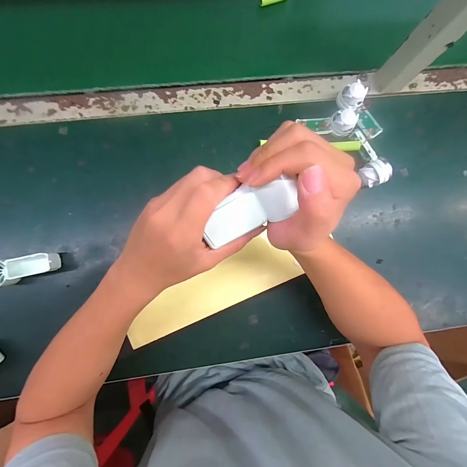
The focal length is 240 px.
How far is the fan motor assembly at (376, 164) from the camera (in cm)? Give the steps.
Opposite edges: (360, 131), (363, 186)
Actual size ≈ 8.9 cm
Size in pixels = sqrt((363 - 360)^2 + (186 - 131)^2) = 55 px
Depth = focal length * actual size / size in pixels = 240 * 8.9 / 55 = 38.8 cm
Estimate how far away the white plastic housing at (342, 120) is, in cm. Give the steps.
Opposite edges: (329, 121), (357, 121)
Actual size ≈ 4.5 cm
Size in pixels = 357 - 329 = 28 px
Depth = focal length * actual size / size in pixels = 240 * 4.5 / 28 = 38.6 cm
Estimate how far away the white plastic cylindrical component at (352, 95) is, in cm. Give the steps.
Opposite edges: (338, 94), (367, 94)
Actual size ≈ 4.7 cm
Size in pixels = 367 - 338 = 29 px
Depth = focal length * actual size / size in pixels = 240 * 4.7 / 29 = 38.9 cm
